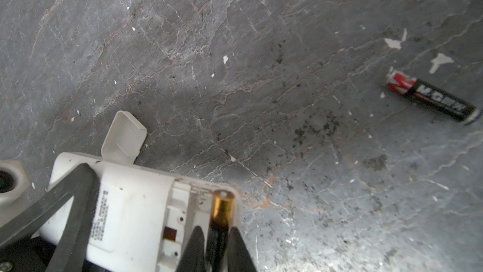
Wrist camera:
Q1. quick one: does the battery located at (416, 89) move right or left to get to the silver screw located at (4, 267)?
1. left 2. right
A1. 1

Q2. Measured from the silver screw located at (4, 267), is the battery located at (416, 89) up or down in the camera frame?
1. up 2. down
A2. 1

